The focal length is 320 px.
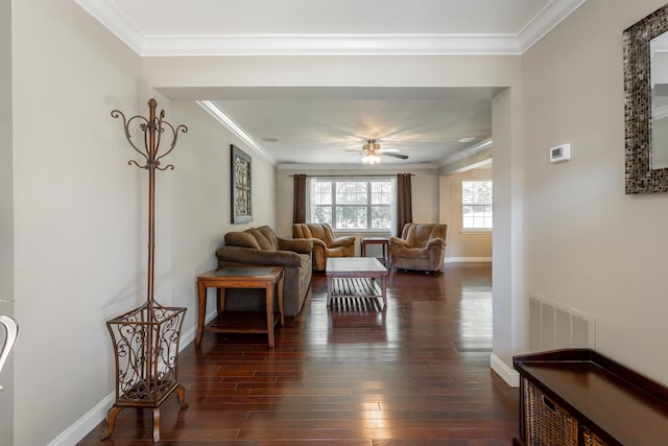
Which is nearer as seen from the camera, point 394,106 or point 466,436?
point 466,436

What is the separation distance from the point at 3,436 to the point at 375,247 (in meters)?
6.98

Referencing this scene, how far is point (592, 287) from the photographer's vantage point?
166 cm

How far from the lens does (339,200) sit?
7.91 meters

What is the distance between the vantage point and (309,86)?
7.44ft

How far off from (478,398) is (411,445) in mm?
686

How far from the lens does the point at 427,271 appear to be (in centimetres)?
634

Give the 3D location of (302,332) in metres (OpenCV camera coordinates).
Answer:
(-0.33, 1.12, 3.27)

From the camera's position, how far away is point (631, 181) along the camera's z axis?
141 cm

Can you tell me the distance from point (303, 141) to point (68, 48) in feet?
12.1

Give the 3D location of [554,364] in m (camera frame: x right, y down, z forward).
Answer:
(1.10, 0.70, 1.59)

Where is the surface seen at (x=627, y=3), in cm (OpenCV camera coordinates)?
(134, -100, 145)

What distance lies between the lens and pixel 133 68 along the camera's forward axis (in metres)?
2.16

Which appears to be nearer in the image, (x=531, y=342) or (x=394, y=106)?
(x=531, y=342)

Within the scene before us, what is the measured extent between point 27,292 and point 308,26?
212 cm

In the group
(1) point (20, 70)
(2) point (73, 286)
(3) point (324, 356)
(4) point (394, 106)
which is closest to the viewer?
(1) point (20, 70)

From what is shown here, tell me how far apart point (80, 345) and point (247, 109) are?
273 centimetres

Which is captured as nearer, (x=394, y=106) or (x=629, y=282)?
(x=629, y=282)

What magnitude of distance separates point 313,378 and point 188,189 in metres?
2.05

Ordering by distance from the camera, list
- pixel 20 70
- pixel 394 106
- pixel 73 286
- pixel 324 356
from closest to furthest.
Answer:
1. pixel 20 70
2. pixel 73 286
3. pixel 324 356
4. pixel 394 106

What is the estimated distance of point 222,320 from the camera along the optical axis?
328 centimetres

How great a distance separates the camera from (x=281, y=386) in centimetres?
225

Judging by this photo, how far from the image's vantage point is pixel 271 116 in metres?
3.85
